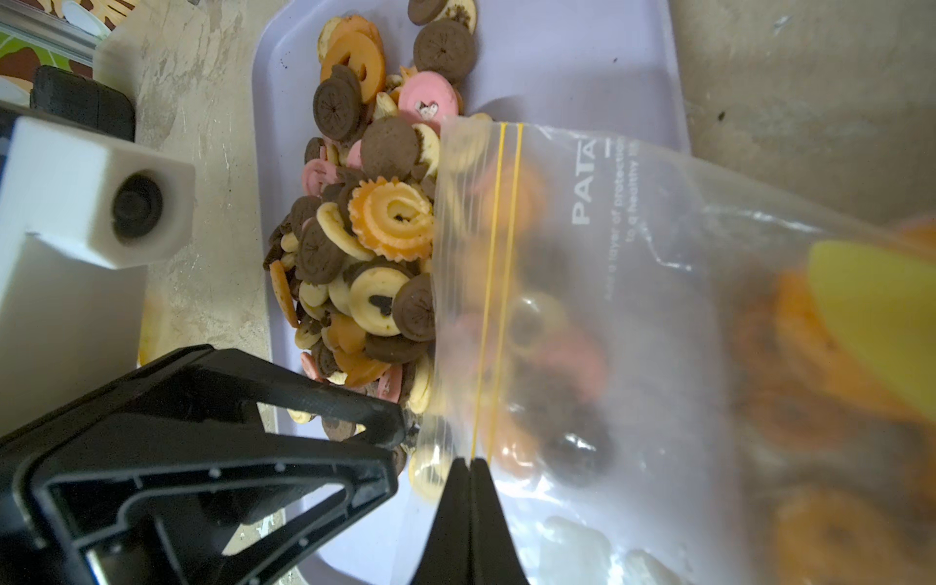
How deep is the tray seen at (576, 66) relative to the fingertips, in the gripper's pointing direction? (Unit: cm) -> 10.7
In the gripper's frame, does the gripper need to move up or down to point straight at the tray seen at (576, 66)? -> up
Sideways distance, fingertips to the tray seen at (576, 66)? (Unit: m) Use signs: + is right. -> +0.047
